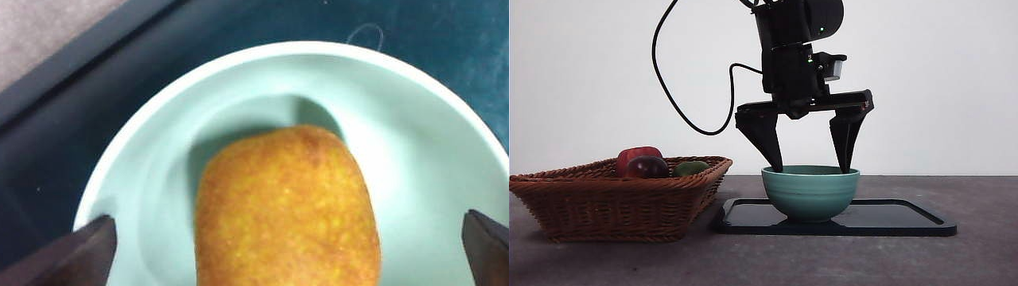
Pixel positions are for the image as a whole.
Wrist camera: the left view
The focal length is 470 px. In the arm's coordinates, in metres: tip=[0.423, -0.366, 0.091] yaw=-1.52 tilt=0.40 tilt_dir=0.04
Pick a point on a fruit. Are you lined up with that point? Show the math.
Fruit: at (286, 219)
Going straight down, the gripper lands at: (295, 220)
Offset right in the image ≈ -0.002 m
Offset up in the image ≈ 0.000 m
Image right, in the arm's axes = (cos(yaw), sin(yaw)) = (cos(-1.52), sin(-1.52)) = (0.051, -0.999)
Image up, in the arm's axes = (-sin(yaw), cos(yaw)) = (0.999, 0.051)
Move = offset right * image right + offset up * image up = -0.002 * (0.051, -0.999) + 0.000 * (0.999, 0.051) = (0.000, 0.002) m
Goal = tip + move = (0.423, -0.366) + (0.000, 0.002) = (0.423, -0.364) m
Length of the move = sqrt(0.000^2 + 0.002^2) = 0.002 m
Lined up (within 0.02 m)? 0.002 < 0.02, so yes
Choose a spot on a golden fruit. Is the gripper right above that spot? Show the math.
Golden fruit: at (286, 241)
Going straight down, the gripper lands at: (295, 220)
Offset right in the image ≈ -0.002 m
Offset up in the image ≈ -0.006 m
Image right, in the arm's axes = (cos(yaw), sin(yaw)) = (cos(-1.52), sin(-1.52)) = (0.051, -0.999)
Image up, in the arm's axes = (-sin(yaw), cos(yaw)) = (0.999, 0.051)
Move = offset right * image right + offset up * image up = -0.002 * (0.051, -0.999) + (-0.006) * (0.999, 0.051) = (-0.006, 0.002) m
Goal = tip + move = (0.423, -0.366) + (-0.006, 0.002) = (0.417, -0.364) m
Length of the move = sqrt((-0.006)^2 + 0.002^2) = 0.006 m
Lined up (within 0.02 m)? 0.006 < 0.02, so yes
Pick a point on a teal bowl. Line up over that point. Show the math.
Teal bowl: at (429, 145)
Going straight down, the gripper lands at: (295, 220)
Offset right in the image ≈ 0.046 m
Offset up in the image ≈ 0.020 m
Image right, in the arm's axes = (cos(yaw), sin(yaw)) = (cos(-1.52), sin(-1.52)) = (0.051, -0.999)
Image up, in the arm's axes = (-sin(yaw), cos(yaw)) = (0.999, 0.051)
Move = offset right * image right + offset up * image up = 0.046 * (0.051, -0.999) + 0.020 * (0.999, 0.051) = (0.022, -0.045) m
Goal = tip + move = (0.423, -0.366) + (0.022, -0.045) = (0.445, -0.411) m
Length of the move = sqrt(0.022^2 + (-0.045)^2) = 0.050 m
Already lined up (within 0.02 m)? 0.050 >= 0.02, so no
